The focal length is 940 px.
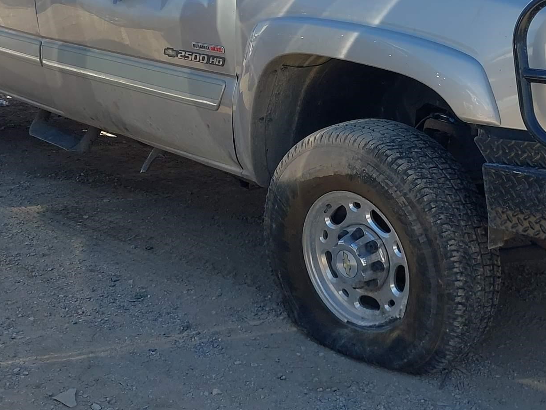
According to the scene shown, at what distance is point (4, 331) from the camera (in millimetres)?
3598

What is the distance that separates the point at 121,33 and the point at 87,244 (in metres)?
1.04

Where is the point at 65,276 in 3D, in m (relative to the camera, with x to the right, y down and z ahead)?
(-0.85, 0.29, 4.08)

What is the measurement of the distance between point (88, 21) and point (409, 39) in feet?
5.99

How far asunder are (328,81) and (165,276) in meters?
1.14

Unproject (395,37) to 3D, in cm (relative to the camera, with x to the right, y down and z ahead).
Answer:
(37, -51, 284)

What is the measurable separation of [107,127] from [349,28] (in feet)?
5.73

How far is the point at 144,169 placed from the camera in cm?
430

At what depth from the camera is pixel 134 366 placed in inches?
130

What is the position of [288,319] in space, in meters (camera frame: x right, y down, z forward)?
(0.06, 0.42, 3.57)

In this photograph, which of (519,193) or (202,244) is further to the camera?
(202,244)

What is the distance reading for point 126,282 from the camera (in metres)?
4.01

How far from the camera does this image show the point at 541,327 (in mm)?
3466

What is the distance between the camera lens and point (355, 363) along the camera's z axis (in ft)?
10.6

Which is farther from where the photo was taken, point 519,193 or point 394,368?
point 394,368

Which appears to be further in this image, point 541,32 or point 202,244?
point 202,244

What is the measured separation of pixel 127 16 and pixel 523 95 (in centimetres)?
197

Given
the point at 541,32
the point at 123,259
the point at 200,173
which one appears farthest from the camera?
the point at 200,173

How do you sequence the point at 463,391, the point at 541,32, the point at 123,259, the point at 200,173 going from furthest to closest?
the point at 200,173 → the point at 123,259 → the point at 463,391 → the point at 541,32

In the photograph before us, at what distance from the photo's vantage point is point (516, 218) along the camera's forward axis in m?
2.62

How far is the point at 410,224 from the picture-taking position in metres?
2.87

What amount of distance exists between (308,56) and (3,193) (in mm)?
2522

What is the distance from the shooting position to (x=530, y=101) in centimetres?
248
